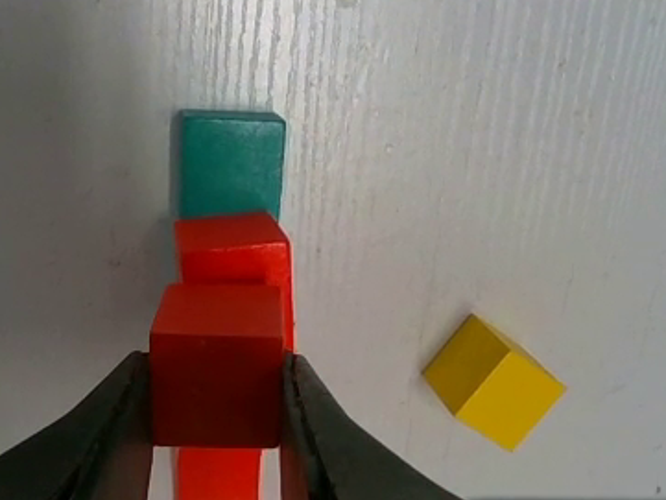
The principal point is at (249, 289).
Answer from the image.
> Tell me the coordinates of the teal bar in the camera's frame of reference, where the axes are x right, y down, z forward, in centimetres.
-0.4, -3.4, 17.8
